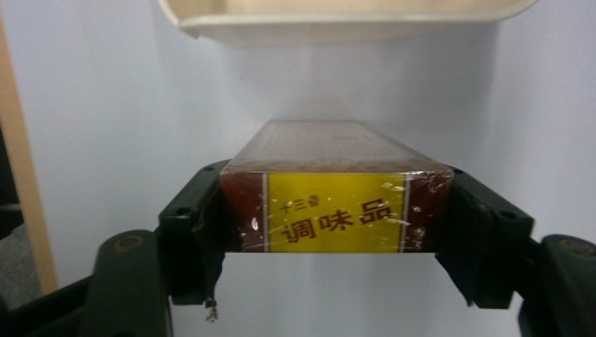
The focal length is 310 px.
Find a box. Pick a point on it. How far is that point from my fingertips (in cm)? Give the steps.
Where the fingertips would meet: at (321, 186), depth ~ 11.2 cm
Box: at (332, 191), depth ~ 7.6 cm
Forward = object depth - fingertip depth = 7.6 - 11.2 = -3.6 cm
Right of the fingertips ~ 0.0 cm
Down from the fingertips ~ -0.1 cm
Straight-line distance = sqrt(forward**2 + right**2 + down**2) = sqrt((-3.6)**2 + 0.0**2 + (-0.1)**2) = 3.6 cm
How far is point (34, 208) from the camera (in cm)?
22.6
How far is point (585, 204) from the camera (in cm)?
20.7
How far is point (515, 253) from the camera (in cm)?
6.7
